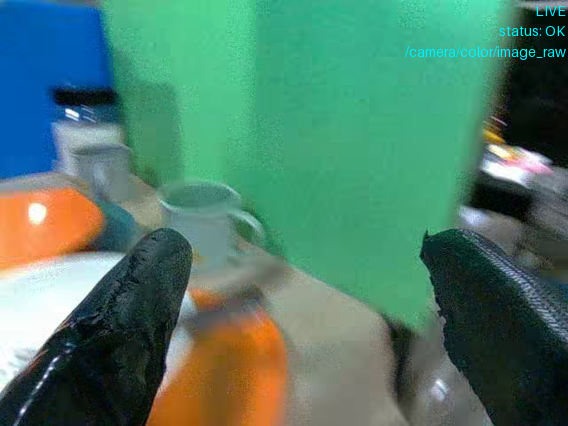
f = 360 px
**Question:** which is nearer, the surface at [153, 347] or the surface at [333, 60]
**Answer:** The surface at [153, 347]

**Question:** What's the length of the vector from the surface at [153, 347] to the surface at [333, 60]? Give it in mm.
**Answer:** 299 millimetres

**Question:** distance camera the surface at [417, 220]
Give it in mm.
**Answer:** 298 millimetres

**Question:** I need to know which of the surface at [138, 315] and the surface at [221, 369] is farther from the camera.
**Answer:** The surface at [221, 369]

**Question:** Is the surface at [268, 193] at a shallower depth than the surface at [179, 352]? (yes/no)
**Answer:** No

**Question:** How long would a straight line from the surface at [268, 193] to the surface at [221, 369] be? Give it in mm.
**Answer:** 208 millimetres

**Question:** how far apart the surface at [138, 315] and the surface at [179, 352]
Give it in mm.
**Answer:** 233 millimetres

